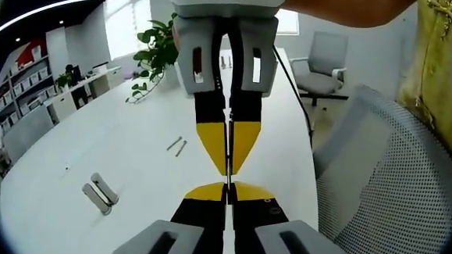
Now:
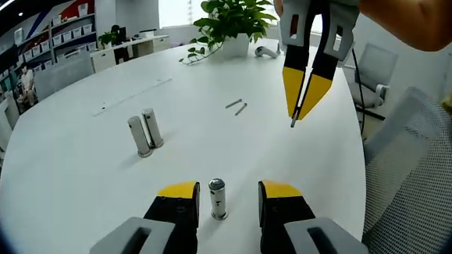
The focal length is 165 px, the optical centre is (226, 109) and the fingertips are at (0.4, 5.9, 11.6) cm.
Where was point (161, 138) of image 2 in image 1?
[115, 195]
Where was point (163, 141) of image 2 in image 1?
[118, 196]
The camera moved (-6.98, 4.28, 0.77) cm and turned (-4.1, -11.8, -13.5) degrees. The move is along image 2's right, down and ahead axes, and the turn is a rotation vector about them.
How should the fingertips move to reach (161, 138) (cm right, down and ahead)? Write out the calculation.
Match in image 1: (115, 195)
Lens distortion: too large to triangulate
Estimated depth ≈ 25.5 cm
Right of the camera ≈ -10.8 cm
Down from the camera ≈ 4.8 cm
From the fingertips = (right, down, depth) - fingertips = (-10.8, 4.8, 25.5) - (0.4, 5.9, 11.6) = (-11.2, -1.1, 13.9) cm
Between the fingers? no
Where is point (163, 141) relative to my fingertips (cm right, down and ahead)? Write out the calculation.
Match in image 1: (118, 196)
Lens distortion: too large to triangulate
Estimated depth ≈ 26.3 cm
Right of the camera ≈ -10.7 cm
Down from the camera ≈ 5.3 cm
From the fingertips = (right, down, depth) - fingertips = (-10.7, 5.3, 26.3) - (0.4, 5.9, 11.6) = (-11.1, -0.6, 14.7) cm
Between the fingers? no
